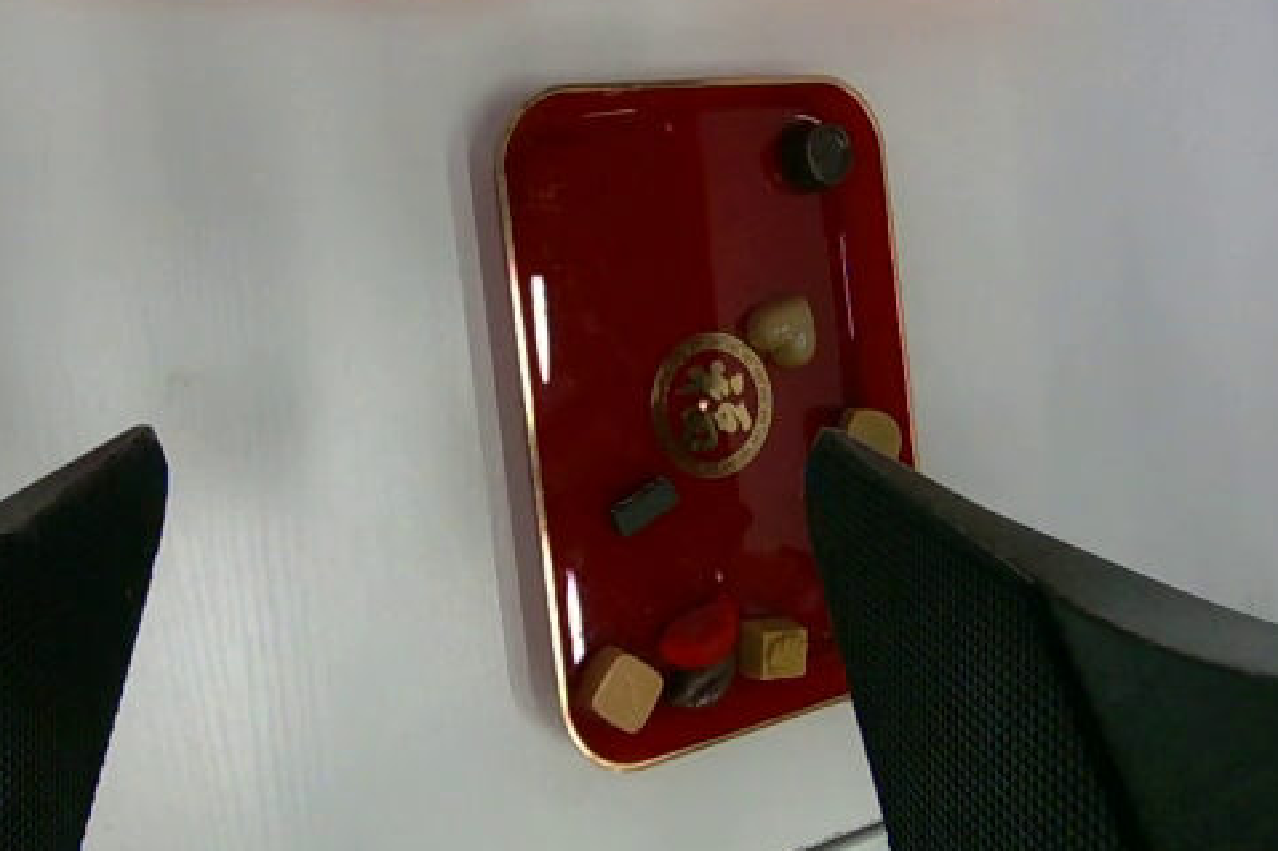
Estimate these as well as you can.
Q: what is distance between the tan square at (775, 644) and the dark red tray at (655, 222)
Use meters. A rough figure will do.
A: 0.16
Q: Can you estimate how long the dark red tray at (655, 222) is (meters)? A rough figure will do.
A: 0.24
